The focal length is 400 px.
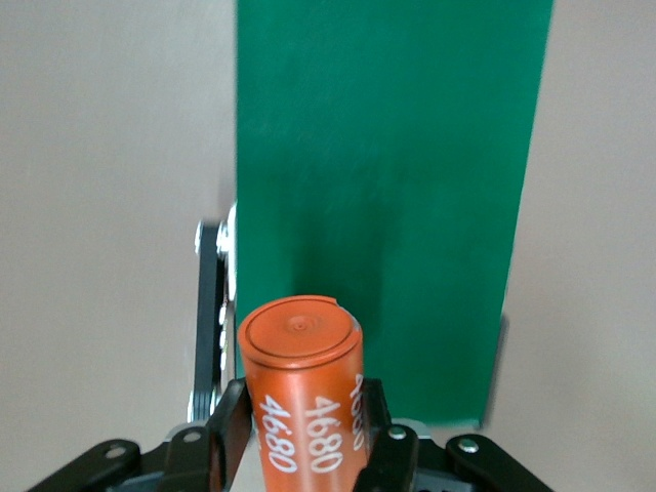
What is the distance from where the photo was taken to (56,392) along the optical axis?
0.960 feet

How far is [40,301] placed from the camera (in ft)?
0.91

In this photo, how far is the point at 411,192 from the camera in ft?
0.66

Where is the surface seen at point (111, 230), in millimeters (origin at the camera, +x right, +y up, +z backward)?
(-149, 14, -268)

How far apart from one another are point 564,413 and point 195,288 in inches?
12.27

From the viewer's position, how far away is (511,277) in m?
0.29

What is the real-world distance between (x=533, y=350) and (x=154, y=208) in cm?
30.1

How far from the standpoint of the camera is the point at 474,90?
0.621 ft

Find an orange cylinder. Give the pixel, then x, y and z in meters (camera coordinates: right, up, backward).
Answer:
(305, 395), at (-0.008, -0.047, -0.128)

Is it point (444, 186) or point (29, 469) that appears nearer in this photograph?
point (444, 186)

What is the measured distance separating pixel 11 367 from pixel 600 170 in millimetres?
445

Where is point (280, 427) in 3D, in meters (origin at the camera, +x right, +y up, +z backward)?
(-0.017, -0.060, -0.135)

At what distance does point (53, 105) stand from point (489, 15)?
10.09 inches

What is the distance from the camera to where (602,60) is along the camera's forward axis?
0.26 m

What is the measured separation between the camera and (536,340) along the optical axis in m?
0.31

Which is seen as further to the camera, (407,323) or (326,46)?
(407,323)

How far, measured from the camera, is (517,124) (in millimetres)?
193

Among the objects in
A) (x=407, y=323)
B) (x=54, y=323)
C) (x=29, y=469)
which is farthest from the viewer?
(x=29, y=469)
